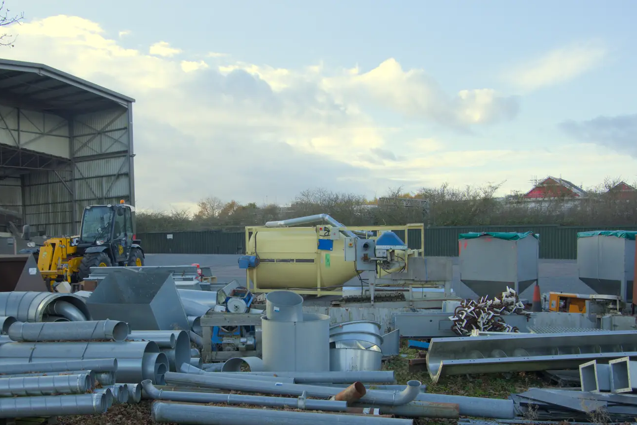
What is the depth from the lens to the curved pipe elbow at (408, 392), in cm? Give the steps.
Edges: (419, 381), (395, 405)
Physical size across the line of sight: about 31.1 cm
Size in the image = sqrt((419 - 395)^2 + (405 - 381)^2) = 34 px
Focal length: about 580 px
Depth = focal length * physical size / size in the image = 580 * 31.1 / 34 = 530.5 cm
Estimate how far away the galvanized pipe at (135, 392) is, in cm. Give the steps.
Edges: (134, 383), (134, 403)
Physical size across the line of sight: about 20.8 cm
Size in the image = 403 - 383 = 20 px
Depth = focal length * physical size / size in the image = 580 * 20.8 / 20 = 603.2 cm
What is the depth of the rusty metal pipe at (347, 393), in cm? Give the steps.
Edges: (335, 400), (361, 382)
Physical size across the line of sight: about 29.2 cm
Size in the image = sqrt((361 - 335)^2 + (400 - 382)^2) = 32 px
Depth = focal length * physical size / size in the image = 580 * 29.2 / 32 = 529.2 cm
